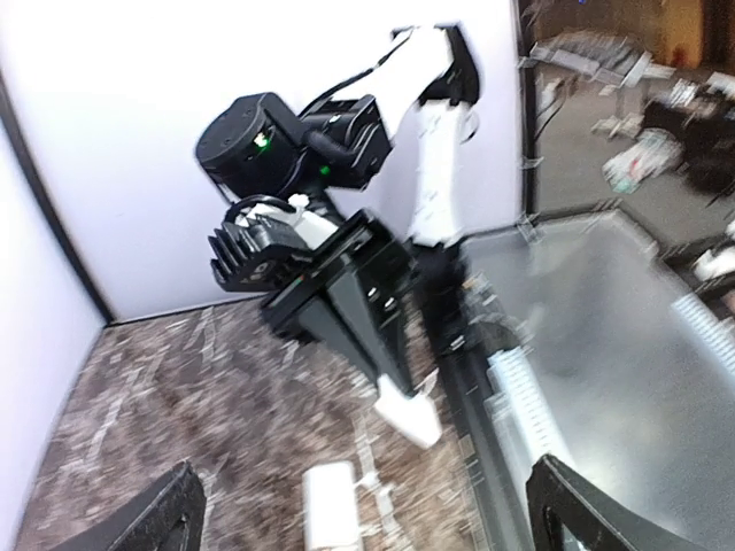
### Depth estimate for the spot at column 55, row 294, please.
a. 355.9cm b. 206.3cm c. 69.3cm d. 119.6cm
c

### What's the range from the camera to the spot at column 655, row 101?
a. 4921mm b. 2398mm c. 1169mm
b

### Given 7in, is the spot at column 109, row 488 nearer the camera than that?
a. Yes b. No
b

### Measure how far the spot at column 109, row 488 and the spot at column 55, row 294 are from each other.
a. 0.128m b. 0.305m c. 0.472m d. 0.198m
c

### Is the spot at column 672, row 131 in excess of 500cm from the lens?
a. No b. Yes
a

